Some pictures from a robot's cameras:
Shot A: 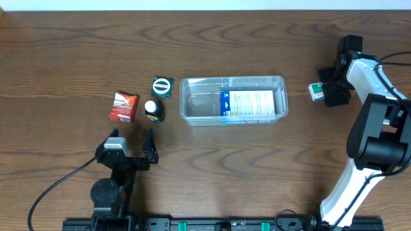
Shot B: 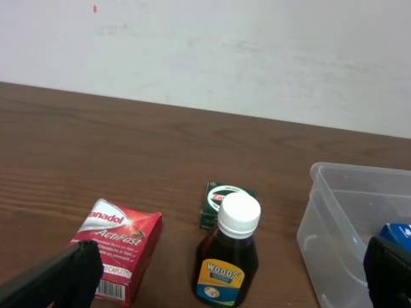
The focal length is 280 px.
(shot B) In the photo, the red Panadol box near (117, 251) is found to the left of the gripper.
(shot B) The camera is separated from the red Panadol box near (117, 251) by 24 cm.
